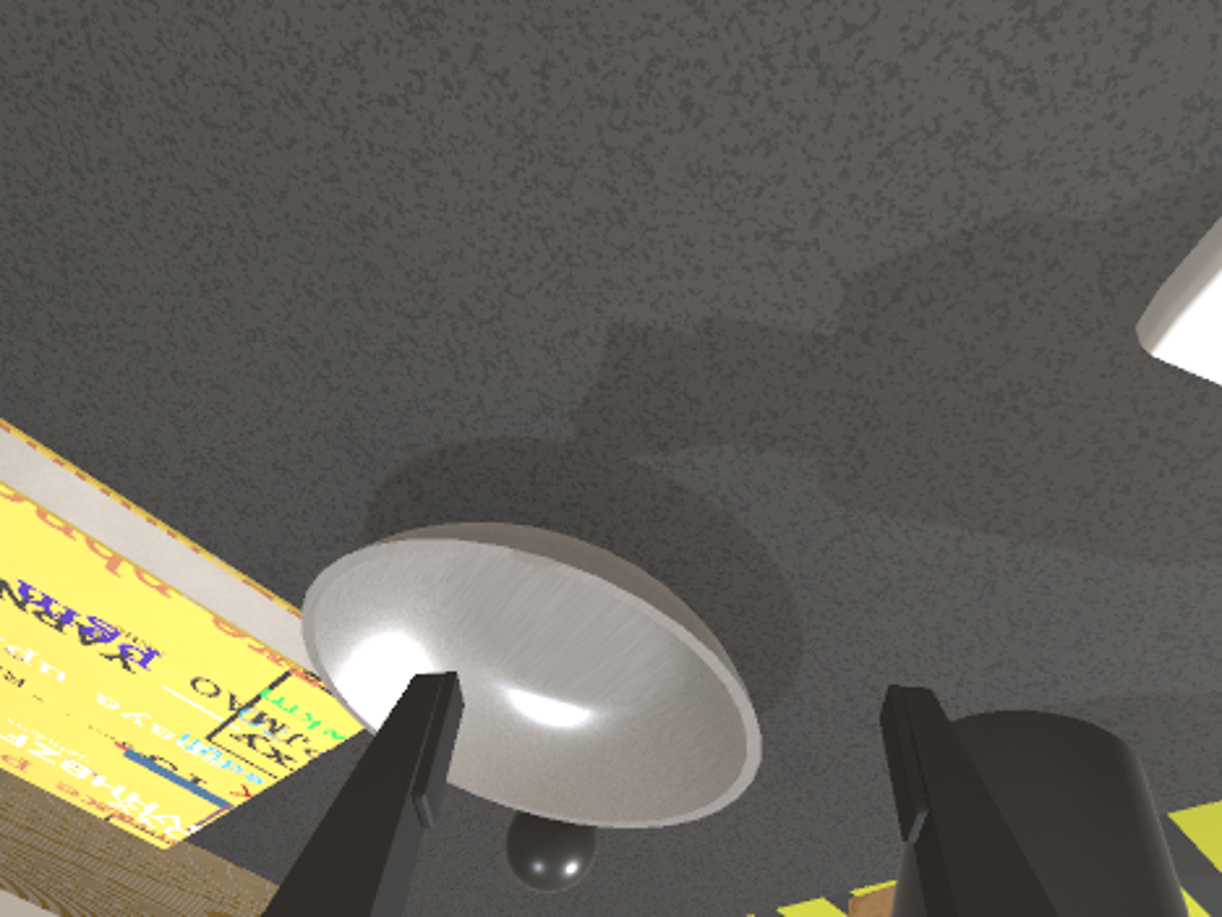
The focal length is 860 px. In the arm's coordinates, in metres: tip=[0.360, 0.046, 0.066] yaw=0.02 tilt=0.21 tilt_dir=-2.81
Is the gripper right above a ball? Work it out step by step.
Ball: pixel (549, 852)
Going straight down, the gripper lands at: (726, 492)
Error right in the picture ≈ -0.042 m
Error up in the picture ≈ -0.134 m
Picture right, in the arm's axes = (cos(yaw), sin(yaw)) = (cos(0.02), sin(0.02)) = (1.000, 0.020)
Picture up, in the arm's axes = (-sin(yaw), cos(yaw)) = (-0.020, 1.000)
Move = error right × picture right + error up × picture up = -0.042 × (1.000, 0.020) + (-0.134) × (-0.020, 1.000) = (-0.039, -0.135) m
Goal = tip + move = (0.360, 0.046) + (-0.039, -0.135) = (0.321, -0.089) m
Distance to move = √((-0.039)² + (-0.135)²) = 0.141 m
Lined up (within 0.02 m)? 0.141 ≥ 0.02, so no
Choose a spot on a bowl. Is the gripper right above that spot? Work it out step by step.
Bowl: pixel (541, 672)
Going straight down, the gripper lands at: (726, 492)
Error right in the picture ≈ -0.044 m
Error up in the picture ≈ -0.070 m
Picture right, in the arm's axes = (cos(yaw), sin(yaw)) = (cos(0.02), sin(0.02)) = (1.000, 0.020)
Picture up, in the arm's axes = (-sin(yaw), cos(yaw)) = (-0.020, 1.000)
Move = error right × picture right + error up × picture up = -0.044 × (1.000, 0.020) + (-0.070) × (-0.020, 1.000) = (-0.043, -0.071) m
Goal = tip + move = (0.360, 0.046) + (-0.043, -0.071) = (0.317, -0.025) m
Distance to move = √((-0.043)² + (-0.071)²) = 0.083 m
Lined up (within 0.02 m)? 0.083 ≥ 0.02, so no
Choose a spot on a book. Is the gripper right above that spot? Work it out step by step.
Book: pixel (142, 659)
Going straight down, the gripper lands at: (726, 492)
Error right in the picture ≈ -0.163 m
Error up in the picture ≈ -0.089 m
Picture right, in the arm's axes = (cos(yaw), sin(yaw)) = (cos(0.02), sin(0.02)) = (1.000, 0.020)
Picture up, in the arm's axes = (-sin(yaw), cos(yaw)) = (-0.020, 1.000)
Move = error right × picture right + error up × picture up = -0.163 × (1.000, 0.020) + (-0.089) × (-0.020, 1.000) = (-0.161, -0.092) m
Goal = tip + move = (0.360, 0.046) + (-0.161, -0.092) = (0.199, -0.046) m
Distance to move = √((-0.161)² + (-0.092)²) = 0.185 m
Lined up (within 0.02 m)? 0.185 ≥ 0.02, so no
